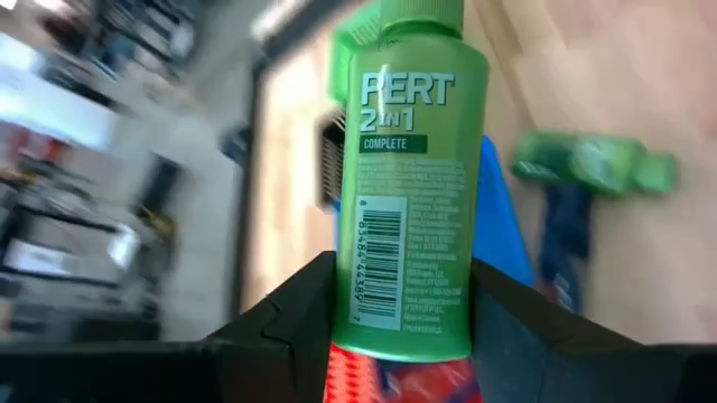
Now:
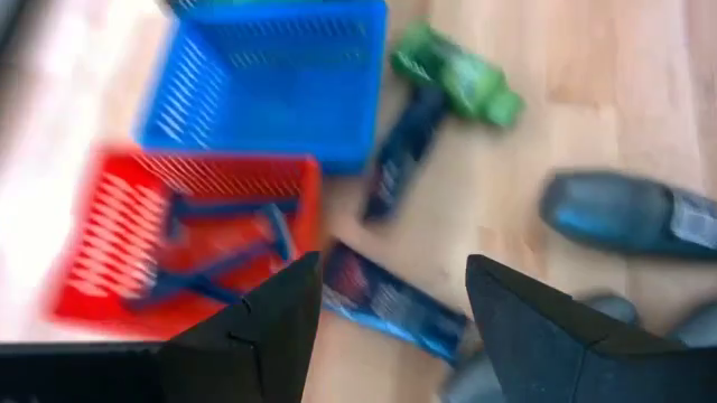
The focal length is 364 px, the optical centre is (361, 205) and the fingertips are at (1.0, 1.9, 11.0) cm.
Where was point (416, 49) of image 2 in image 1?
[533, 154]
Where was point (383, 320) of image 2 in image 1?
out of view
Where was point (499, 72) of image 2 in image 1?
[633, 141]
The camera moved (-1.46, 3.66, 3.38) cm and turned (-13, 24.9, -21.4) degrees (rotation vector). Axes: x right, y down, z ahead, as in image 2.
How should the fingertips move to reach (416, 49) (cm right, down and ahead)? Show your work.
In image 1: (533, 154)
Lens distortion: small
Corrected for the turn = (533, 154) rotated by (13, -24.9, 21.4) degrees = (390, 112)
Parallax in y = 112 - 49 = 63 px
Pixels from centre = 112 - 205 = -93 px
Depth = (focal length * move down - pixels from centre * move ahead) / parallax = (364 * 3.66 - (-93) * 3.38) / 63 = (1332.24 - (-314.34)) / 63 = 1646.58 / 63 = 26.1 cm
Right of the camera = (x - centre x) * depth / focal length = (416 - 361) * 26.1 / 364 = 3.9 cm
Down from the camera = (y - centre y) * depth / focal length = (49 - 205) * 26.1 / 364 = -11.2 cm
From the fingertips = (right, down, depth) - fingertips = (3.9, -11.2, 26.1) - (1.0, 1.9, 11.0) = (2.9, -13.1, 15.1) cm
Between the fingers? no
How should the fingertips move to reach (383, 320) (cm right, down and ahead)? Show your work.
In image 1: out of view, so can't triangulate
Depth by eye ~ 20.7 cm
Right of the camera = (x - centre x) * depth / focal length = (383 - 361) * 20.7 / 364 = 1.3 cm
Down from the camera = (y - centre y) * depth / focal length = (320 - 205) * 20.7 / 364 = 6.5 cm
From the fingertips = (right, down, depth) - fingertips = (1.3, 6.5, 20.7) - (1.0, 1.9, 11.0) = (0.3, 4.6, 9.7) cm
Between the fingers? no
